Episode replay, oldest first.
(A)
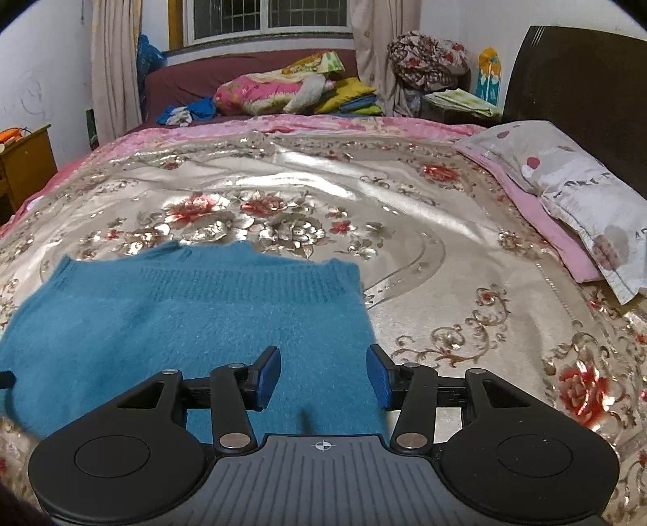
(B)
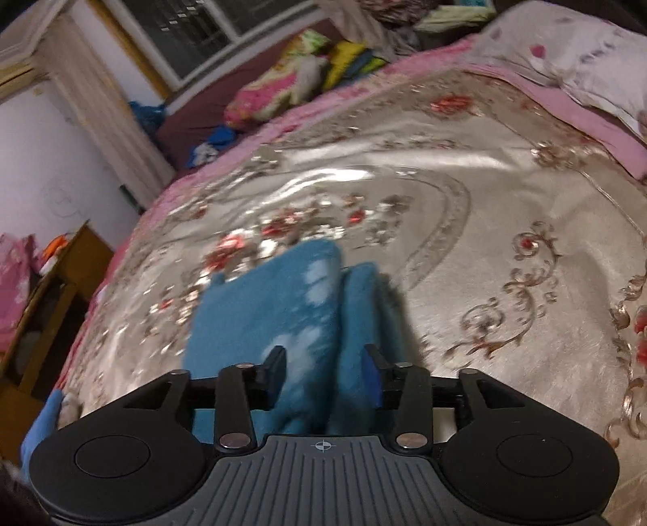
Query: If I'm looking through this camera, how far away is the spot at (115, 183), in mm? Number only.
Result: 2070
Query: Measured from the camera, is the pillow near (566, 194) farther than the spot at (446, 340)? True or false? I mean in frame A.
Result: true
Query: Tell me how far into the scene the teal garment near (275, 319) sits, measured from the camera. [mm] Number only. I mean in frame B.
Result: 229
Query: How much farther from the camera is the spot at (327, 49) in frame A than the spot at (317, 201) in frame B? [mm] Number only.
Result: 1138
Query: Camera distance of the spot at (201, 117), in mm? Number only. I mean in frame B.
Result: 1871
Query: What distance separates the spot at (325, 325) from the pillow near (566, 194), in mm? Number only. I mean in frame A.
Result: 553
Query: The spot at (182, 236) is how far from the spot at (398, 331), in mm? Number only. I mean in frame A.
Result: 352
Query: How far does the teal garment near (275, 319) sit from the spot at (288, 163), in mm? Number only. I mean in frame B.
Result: 508
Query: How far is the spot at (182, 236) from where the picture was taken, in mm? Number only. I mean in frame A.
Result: 440
